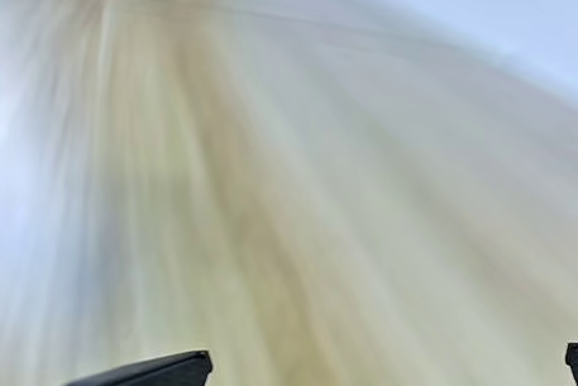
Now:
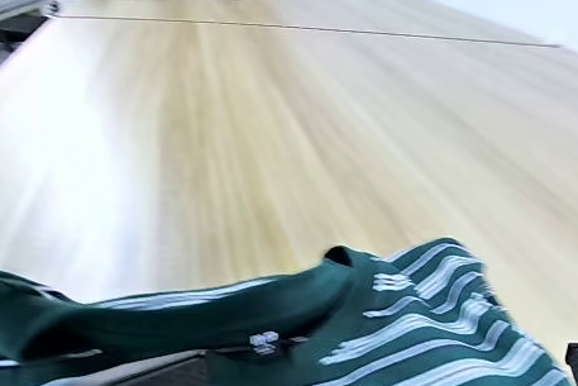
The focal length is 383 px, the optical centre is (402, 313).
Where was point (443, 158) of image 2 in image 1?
[370, 197]
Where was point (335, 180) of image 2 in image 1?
[228, 222]
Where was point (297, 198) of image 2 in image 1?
[168, 248]
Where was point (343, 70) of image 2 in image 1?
[270, 71]
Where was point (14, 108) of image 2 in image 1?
out of view
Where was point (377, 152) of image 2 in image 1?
[291, 184]
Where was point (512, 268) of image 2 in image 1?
[432, 361]
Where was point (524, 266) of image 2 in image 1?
[446, 357]
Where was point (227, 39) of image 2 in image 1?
[134, 21]
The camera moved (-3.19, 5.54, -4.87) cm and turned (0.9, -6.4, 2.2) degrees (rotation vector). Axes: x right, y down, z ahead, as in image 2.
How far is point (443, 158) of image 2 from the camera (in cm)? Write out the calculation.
Same point in image 1: (370, 197)
Lens distortion: small
Corrected for the turn = (370, 197) rotated by (-0.9, 6.4, -2.2) degrees = (409, 204)
Disparity in y = 204 - 158 = 46 px
Pixels from centre = 204 - 313 = -109 px
Depth = (focal length × move down - pixels from centre × move ahead) / disparity = (383 × 5.54 - (-109) × (-4.87)) / 46 = (2121.82 - 530.83) / 46 = 1590.99 / 46 = 34.6 cm
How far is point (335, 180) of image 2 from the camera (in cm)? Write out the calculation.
Same point in image 1: (228, 222)
Lens distortion: small
Corrected for the turn = (228, 222) rotated by (-0.9, 6.4, -2.2) degrees = (275, 238)
Disparity in x = 275 - 335 = -60 px
Pixels from centre = 275 - 402 = -127 px
Depth = (focal length × move right - pixels from centre × move ahead) / disparity = (383 × (-3.19) - (-127) × (-4.87)) / (-60) = (-1221.77 - 618.49) / (-60) = -1840.26 / (-60) = 30.7 cm
